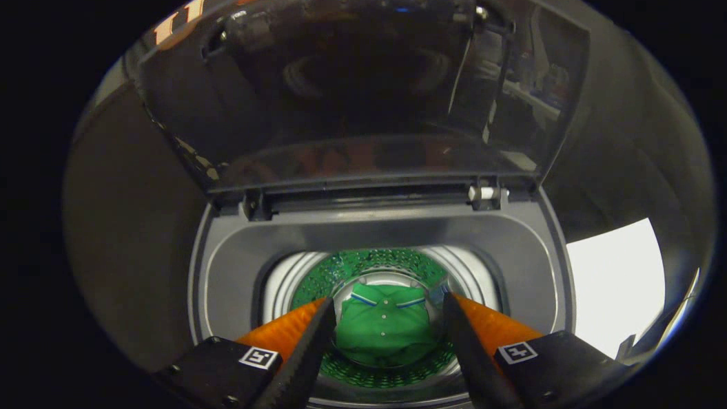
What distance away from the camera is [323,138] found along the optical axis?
0.186 m

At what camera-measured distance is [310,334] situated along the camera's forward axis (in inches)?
3.95

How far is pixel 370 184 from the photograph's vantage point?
230 millimetres

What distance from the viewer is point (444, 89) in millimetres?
143

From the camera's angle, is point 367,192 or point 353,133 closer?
point 353,133

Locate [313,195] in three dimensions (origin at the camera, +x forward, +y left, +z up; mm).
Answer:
(240, 55, 11)

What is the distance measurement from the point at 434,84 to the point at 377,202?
5.60 inches

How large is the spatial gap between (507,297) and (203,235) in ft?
1.241

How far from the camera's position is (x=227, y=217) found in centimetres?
23.7

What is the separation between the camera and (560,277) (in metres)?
0.142

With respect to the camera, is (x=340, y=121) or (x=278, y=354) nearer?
(x=278, y=354)

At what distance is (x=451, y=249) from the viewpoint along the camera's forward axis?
261mm

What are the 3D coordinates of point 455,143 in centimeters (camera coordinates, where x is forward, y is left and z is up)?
(18.4, -8.2, 6.5)

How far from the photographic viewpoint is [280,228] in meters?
0.231

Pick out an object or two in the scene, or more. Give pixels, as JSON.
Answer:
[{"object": "drum", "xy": [382, 264]}, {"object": "washing machine", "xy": [382, 232]}, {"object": "green shirt", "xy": [386, 332]}, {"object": "lid", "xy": [362, 74]}]

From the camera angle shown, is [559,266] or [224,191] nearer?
[559,266]

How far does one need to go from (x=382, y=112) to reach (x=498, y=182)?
6.01 inches

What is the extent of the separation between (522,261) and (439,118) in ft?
0.639
